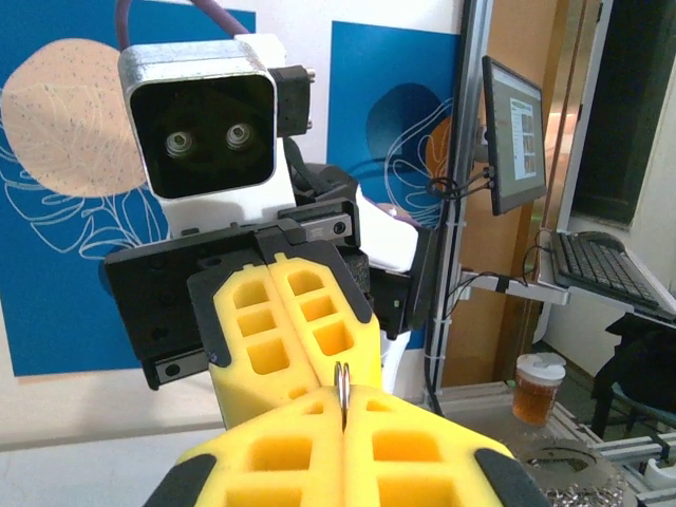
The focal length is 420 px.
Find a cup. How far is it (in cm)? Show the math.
Location: (541, 372)
Opposite edges: (535, 424), (542, 354)
Span in the image = sqrt((542 - 535)**2 + (424 - 354)**2) = 70 px
Real span ~ 14.9 cm
Distance from the camera = focal length * real span / span in the image = 420 * 14.9 / 70 = 89.4 cm
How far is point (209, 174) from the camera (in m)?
0.142
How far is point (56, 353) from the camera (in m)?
0.728
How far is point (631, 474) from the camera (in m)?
0.736
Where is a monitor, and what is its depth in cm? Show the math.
Location: (514, 131)
Opposite edges: (511, 71), (520, 205)
Span in the image = sqrt((520 - 511)**2 + (205 - 71)**2) = 134 px
Real span ~ 21.9 cm
Distance from the camera = focal length * real span / span in the image = 420 * 21.9 / 134 = 68.6 cm
